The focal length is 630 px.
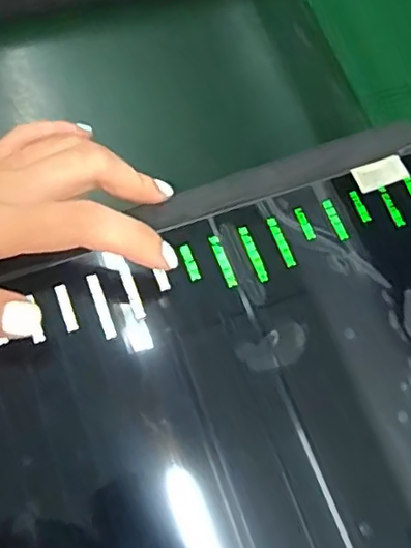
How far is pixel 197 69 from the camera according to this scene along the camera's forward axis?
504mm

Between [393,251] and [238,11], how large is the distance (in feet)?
0.95

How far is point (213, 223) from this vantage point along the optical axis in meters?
0.27

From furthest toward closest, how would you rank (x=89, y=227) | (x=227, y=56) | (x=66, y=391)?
(x=227, y=56) > (x=66, y=391) > (x=89, y=227)

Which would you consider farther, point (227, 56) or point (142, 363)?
point (227, 56)

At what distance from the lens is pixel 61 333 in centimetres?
24.5

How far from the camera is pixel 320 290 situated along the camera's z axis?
26.3cm

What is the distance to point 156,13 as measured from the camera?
0.48 meters

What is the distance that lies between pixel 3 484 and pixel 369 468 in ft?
0.44

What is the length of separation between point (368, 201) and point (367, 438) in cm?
9.9

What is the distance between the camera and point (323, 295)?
0.859ft

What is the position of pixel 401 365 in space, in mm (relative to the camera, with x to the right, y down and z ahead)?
(76, 34, 255)

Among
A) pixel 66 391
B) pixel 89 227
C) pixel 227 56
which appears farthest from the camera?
pixel 227 56

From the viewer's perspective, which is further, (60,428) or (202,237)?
(202,237)

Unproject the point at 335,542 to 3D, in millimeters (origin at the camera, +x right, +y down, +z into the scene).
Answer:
(45, 93, 234)

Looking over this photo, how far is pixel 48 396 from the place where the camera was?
0.24m

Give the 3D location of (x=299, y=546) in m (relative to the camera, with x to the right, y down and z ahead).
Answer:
(0.032, 0.094, 0.233)

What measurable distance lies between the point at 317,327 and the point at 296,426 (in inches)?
1.53

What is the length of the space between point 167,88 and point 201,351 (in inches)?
12.66

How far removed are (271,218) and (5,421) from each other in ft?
0.44

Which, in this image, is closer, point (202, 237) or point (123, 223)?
point (123, 223)

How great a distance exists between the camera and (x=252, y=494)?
0.781 feet

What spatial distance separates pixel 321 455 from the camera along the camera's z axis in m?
0.24
